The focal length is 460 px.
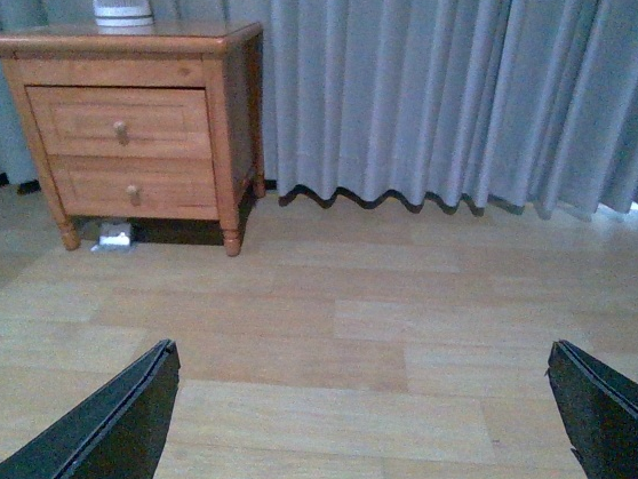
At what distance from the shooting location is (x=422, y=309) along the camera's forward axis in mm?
973

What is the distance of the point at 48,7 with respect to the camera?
110.7 cm

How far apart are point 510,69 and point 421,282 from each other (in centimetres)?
56.3

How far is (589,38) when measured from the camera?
1.07 meters

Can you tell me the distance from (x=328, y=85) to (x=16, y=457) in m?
1.19

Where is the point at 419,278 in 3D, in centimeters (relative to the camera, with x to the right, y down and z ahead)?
(23.8, 9.3, 107.8)

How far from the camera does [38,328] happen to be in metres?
0.90

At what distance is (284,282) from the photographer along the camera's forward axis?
105.2 centimetres

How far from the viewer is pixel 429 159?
125.8 centimetres

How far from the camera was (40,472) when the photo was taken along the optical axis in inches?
2.48

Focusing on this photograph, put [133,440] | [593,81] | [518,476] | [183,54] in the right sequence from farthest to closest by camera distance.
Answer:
[593,81] → [183,54] → [518,476] → [133,440]

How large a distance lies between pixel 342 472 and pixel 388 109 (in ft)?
2.91

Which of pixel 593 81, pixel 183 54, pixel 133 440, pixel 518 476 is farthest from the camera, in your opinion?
pixel 593 81

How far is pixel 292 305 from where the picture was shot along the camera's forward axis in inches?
38.51

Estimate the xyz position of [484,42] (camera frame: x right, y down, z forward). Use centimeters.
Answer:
(39.2, -46.7, 108.7)

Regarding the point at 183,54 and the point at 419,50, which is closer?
the point at 183,54

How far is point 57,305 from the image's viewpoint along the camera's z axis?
96.5 cm

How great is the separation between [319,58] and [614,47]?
703 millimetres

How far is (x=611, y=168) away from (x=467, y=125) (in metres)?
0.43

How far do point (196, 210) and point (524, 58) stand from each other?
86.7cm

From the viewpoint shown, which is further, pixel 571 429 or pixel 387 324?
pixel 387 324

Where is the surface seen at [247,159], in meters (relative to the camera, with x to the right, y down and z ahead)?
(-0.185, -0.207, 1.191)

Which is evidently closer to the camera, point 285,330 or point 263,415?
point 263,415
